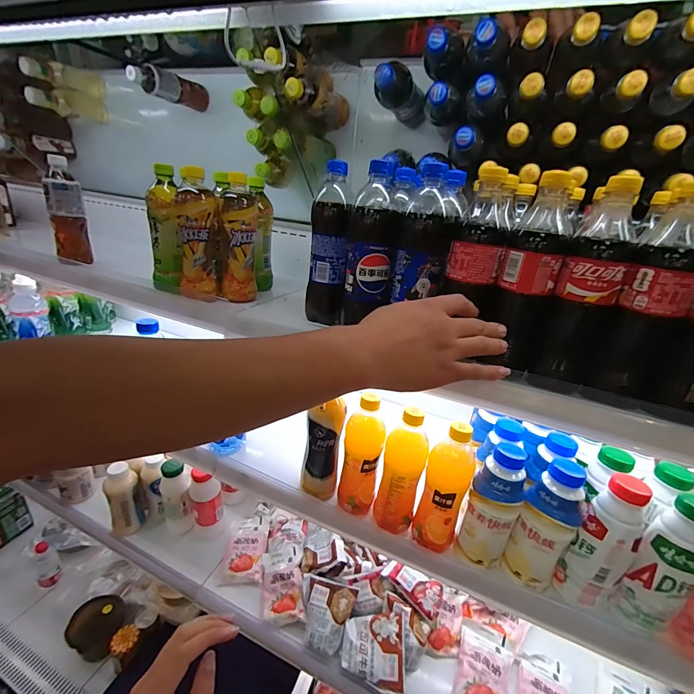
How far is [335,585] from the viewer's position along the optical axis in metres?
0.664

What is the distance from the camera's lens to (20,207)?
3.920 feet

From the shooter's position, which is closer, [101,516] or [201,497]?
[201,497]

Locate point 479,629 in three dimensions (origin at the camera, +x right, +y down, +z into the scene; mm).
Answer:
(249, 533, 639)

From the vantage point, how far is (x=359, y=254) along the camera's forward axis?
45.7 centimetres

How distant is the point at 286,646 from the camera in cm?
60.6

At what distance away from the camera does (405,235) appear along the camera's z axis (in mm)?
435

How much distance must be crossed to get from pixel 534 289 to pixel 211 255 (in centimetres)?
50.5

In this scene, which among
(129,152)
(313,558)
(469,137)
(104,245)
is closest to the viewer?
(469,137)

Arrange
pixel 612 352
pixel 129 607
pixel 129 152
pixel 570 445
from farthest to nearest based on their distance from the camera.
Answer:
1. pixel 129 152
2. pixel 129 607
3. pixel 570 445
4. pixel 612 352

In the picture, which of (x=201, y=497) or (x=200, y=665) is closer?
(x=200, y=665)

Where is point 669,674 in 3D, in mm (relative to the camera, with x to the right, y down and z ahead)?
(414, 420, 434)

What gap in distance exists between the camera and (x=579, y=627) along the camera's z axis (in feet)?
1.566

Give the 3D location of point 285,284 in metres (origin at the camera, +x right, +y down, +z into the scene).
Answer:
(-0.142, -0.144, 0.791)

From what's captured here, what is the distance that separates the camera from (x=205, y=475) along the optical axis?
731 mm

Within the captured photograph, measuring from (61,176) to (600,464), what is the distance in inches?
42.72

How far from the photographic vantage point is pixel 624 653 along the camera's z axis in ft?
1.479

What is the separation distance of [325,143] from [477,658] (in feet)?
3.569

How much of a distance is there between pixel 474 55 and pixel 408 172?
24.8cm

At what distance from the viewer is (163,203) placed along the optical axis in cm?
57.5

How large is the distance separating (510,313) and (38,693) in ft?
4.399

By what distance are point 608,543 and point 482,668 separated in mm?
376

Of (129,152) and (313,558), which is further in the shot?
(129,152)
